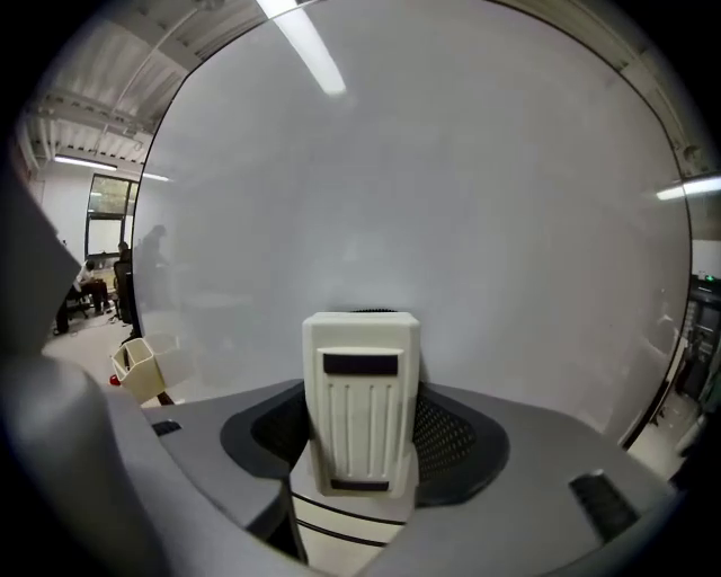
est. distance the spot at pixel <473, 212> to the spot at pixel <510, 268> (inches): 1.7
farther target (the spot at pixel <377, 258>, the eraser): spot at pixel <377, 258>
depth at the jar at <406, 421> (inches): not in view
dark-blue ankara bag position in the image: not in the image
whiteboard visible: yes
